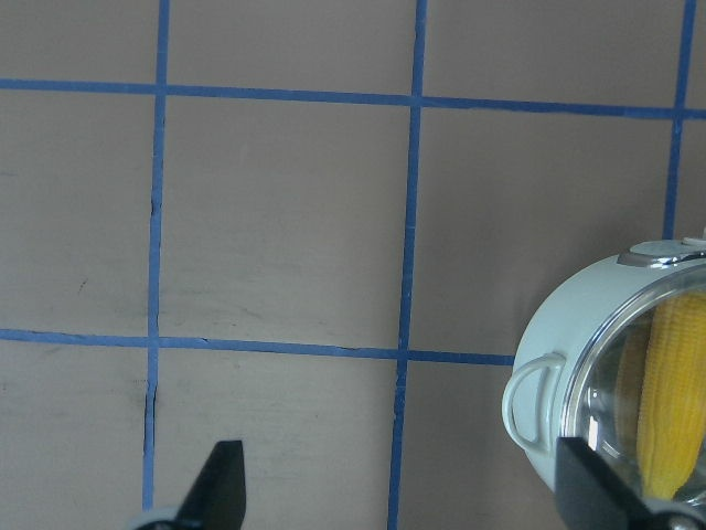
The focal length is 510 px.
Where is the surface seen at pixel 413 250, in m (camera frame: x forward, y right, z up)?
(0.483, 0.052, 0.013)

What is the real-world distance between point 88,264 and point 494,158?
399 millimetres

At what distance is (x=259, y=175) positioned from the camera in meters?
0.482

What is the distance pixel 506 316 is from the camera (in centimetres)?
48.4

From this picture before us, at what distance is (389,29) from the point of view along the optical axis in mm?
473

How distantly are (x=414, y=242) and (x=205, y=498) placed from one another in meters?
0.386

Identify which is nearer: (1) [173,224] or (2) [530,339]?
(2) [530,339]

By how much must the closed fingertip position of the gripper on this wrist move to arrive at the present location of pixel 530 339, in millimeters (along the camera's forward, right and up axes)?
(272, 134, -5)

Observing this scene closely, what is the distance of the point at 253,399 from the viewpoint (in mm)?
492

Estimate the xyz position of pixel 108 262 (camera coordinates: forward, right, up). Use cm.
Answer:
(48.9, -23.9, 0.2)

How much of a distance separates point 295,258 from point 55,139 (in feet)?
0.834

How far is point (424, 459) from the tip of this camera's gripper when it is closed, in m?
0.360

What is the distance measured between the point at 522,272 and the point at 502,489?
211 mm

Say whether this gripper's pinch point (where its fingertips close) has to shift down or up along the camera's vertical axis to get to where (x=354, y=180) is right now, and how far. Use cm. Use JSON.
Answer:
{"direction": "up", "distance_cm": 13.7}

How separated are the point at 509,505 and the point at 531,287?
212 millimetres

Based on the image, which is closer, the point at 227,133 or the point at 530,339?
the point at 530,339

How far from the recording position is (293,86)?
0.477 m

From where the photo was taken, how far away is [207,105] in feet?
1.573

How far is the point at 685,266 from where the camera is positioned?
14.10 inches

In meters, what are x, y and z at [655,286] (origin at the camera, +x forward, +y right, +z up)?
(0.356, 0.208, -0.016)

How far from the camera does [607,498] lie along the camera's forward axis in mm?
114

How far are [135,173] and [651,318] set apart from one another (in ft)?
1.554

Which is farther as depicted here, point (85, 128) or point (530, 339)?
point (85, 128)

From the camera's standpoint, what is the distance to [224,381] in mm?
492

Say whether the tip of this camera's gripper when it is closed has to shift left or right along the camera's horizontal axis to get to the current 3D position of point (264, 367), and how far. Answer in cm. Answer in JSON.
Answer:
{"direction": "left", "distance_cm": 10.2}
